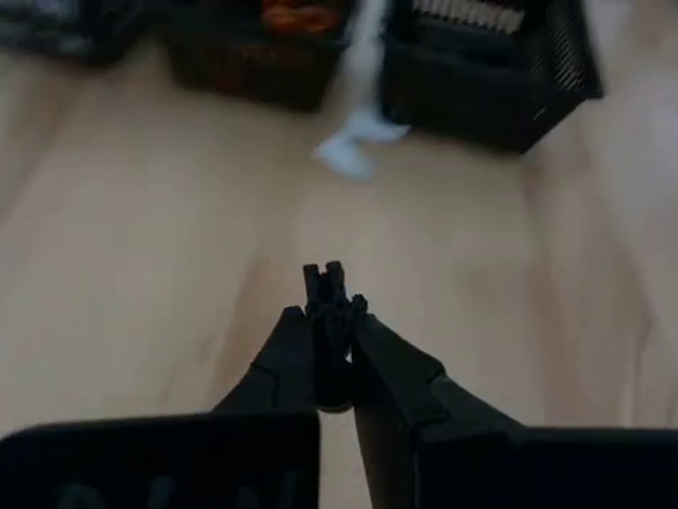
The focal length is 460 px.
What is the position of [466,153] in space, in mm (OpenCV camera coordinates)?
(72, -57, 264)

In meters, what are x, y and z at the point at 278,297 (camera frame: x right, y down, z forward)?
(-0.026, 0.018, 0.192)

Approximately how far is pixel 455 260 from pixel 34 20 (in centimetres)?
25.1

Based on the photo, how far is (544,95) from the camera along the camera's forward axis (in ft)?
0.727

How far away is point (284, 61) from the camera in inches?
8.94

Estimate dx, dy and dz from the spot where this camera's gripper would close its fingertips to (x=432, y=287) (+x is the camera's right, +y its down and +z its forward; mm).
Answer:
(38, -5, 97)

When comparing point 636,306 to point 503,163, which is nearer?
point 636,306

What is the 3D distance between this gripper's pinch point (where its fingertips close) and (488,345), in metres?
0.105

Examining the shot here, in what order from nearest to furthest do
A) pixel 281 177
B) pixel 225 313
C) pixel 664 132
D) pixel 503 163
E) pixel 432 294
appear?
1. pixel 225 313
2. pixel 432 294
3. pixel 281 177
4. pixel 503 163
5. pixel 664 132

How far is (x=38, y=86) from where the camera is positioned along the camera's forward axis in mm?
246

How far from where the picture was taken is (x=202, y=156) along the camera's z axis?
0.233 m

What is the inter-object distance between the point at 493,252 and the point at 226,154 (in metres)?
0.143

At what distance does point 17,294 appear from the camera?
0.174 meters

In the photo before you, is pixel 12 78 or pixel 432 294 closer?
pixel 432 294

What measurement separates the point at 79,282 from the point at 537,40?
1.022 feet

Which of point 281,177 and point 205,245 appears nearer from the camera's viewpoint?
point 205,245

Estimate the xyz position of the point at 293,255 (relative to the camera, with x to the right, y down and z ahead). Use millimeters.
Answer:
(-21, 0, 206)

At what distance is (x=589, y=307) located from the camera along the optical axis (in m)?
0.214

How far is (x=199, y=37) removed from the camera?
8.79 inches

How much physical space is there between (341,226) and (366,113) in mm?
76

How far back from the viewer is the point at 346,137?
247 millimetres

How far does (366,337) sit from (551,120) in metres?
0.194

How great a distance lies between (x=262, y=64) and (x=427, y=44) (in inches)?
5.55

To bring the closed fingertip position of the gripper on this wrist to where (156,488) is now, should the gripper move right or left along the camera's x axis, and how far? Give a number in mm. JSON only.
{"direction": "left", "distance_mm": 18}

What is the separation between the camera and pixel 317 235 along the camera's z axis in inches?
8.45

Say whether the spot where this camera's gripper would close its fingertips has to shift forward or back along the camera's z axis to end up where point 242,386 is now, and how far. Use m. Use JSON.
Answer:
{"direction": "back", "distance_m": 0.041}

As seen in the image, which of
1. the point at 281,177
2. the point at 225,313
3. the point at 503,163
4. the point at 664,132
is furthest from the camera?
the point at 664,132
